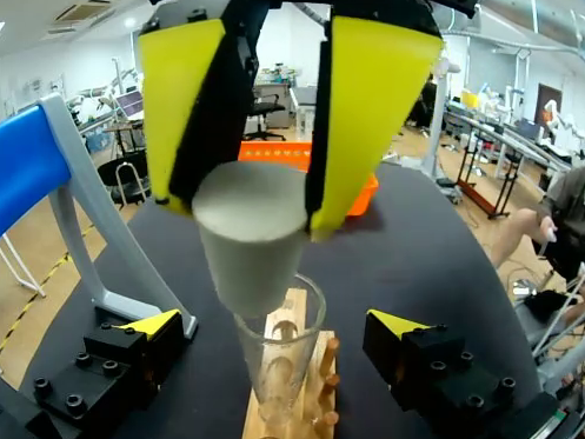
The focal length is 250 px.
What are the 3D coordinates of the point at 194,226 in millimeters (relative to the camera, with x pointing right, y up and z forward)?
(-170, -12, 413)

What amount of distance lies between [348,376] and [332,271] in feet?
0.496

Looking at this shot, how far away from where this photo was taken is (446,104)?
375.7 centimetres

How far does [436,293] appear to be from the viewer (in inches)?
11.74

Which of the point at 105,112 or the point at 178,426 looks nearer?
the point at 178,426

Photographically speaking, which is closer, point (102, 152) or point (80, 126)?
point (80, 126)

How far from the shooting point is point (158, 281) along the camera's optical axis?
210 mm

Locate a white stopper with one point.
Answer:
(245, 238)

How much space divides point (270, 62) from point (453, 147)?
3.758 meters

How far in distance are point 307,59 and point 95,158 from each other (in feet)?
14.178

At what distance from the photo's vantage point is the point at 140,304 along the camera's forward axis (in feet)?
0.848

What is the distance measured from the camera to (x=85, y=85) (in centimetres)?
307.9

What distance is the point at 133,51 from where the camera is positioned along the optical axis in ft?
13.570

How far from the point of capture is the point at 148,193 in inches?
45.93

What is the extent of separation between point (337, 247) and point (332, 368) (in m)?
0.197

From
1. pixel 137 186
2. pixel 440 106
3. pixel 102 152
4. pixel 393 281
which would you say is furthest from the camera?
pixel 102 152

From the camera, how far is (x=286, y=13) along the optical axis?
3.672 m

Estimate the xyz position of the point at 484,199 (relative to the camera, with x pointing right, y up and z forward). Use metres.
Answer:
(1.877, 0.198, 1.903)

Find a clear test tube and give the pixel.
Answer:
[279,358]
